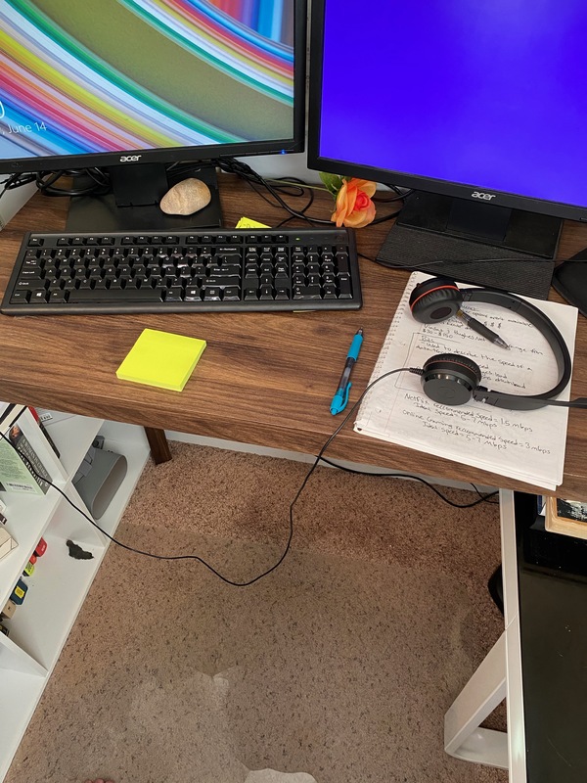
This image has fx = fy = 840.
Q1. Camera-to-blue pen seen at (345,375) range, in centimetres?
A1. 93.2 cm.

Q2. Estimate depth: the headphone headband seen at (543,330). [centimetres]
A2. 98.3 cm.

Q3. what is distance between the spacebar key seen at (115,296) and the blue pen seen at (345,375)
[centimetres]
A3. 30.2 cm.

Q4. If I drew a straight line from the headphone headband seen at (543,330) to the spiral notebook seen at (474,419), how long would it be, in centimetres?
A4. 16.5 cm.

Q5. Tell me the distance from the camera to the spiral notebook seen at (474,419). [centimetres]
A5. 89.9 cm.

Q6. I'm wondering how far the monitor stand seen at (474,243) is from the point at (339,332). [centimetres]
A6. 23.4 cm.

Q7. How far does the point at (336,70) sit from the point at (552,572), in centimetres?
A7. 67.4 cm.

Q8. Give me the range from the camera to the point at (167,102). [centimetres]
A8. 103.4 cm.

